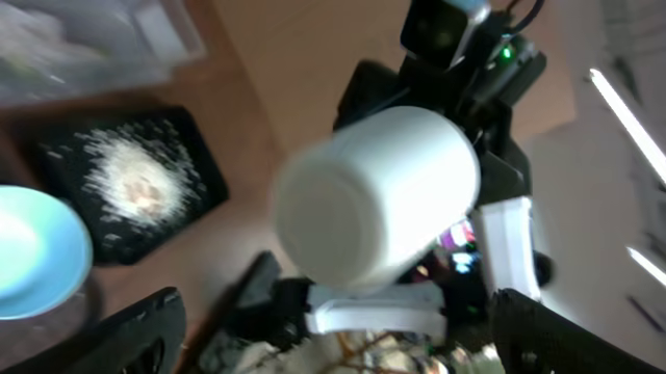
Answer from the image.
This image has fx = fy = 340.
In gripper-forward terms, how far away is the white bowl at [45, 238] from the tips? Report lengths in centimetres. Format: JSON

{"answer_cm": 22.2}

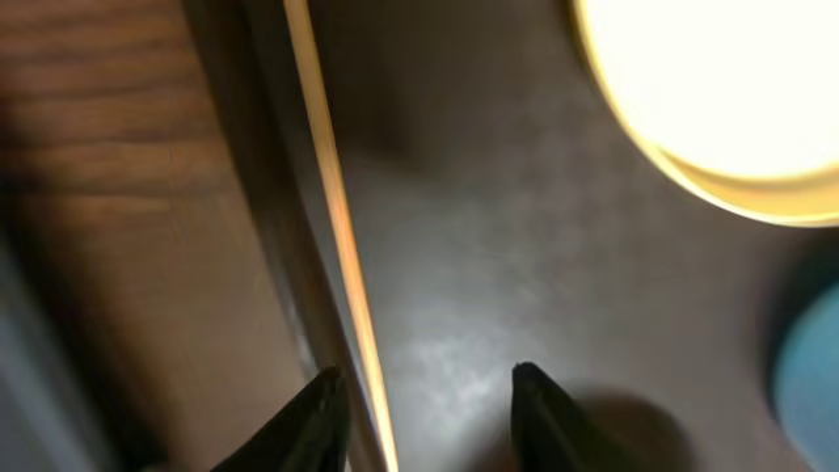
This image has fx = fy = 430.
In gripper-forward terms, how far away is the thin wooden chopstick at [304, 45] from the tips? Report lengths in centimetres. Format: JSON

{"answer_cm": 7.6}

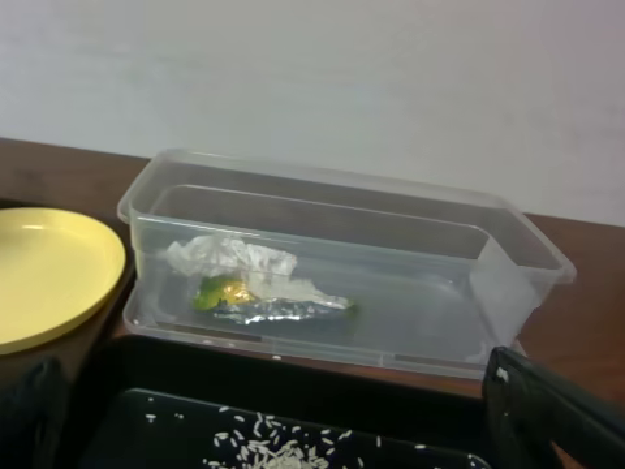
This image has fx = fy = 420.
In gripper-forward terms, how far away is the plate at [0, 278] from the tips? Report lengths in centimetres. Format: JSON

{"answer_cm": 23.1}

